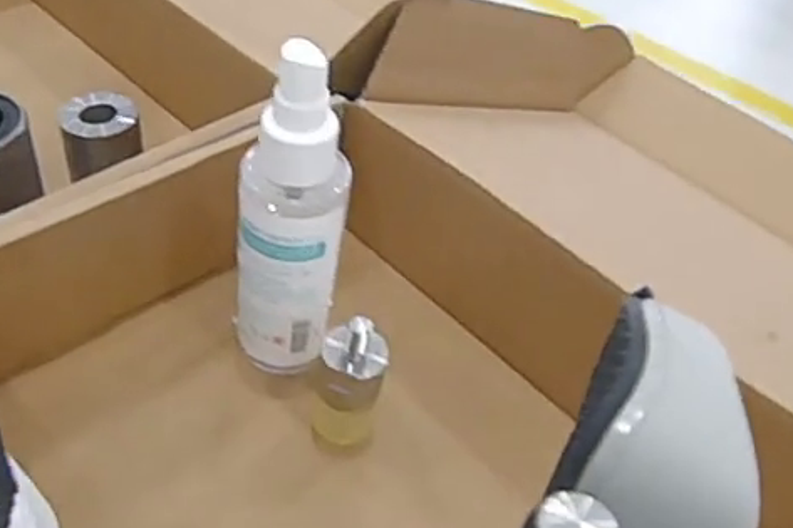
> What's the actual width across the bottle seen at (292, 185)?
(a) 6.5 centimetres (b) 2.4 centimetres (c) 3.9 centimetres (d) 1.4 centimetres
c
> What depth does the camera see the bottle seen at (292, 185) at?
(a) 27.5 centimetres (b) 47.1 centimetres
a
